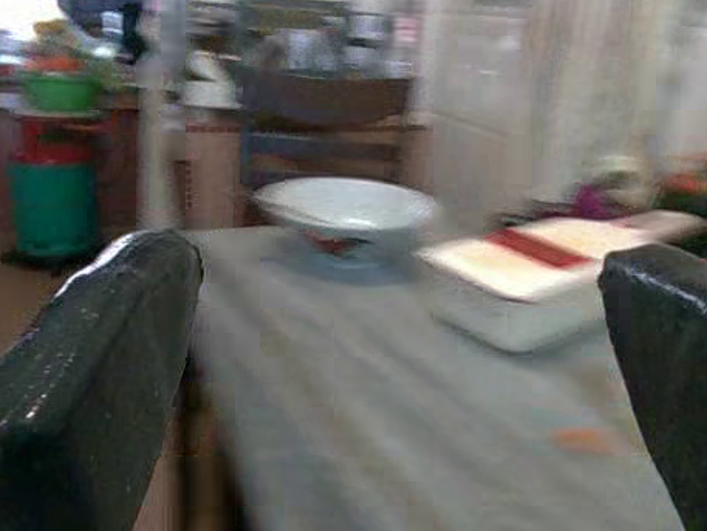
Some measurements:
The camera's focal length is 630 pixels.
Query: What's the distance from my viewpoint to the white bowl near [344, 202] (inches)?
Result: 26.5 in
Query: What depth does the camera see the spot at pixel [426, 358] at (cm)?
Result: 44.5 cm
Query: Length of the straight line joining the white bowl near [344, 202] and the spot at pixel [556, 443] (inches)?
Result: 14.6 in
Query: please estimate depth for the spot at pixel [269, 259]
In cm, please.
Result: 59.4 cm
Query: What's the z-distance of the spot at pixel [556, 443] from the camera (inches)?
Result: 14.5 in
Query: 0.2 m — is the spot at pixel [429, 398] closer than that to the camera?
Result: no
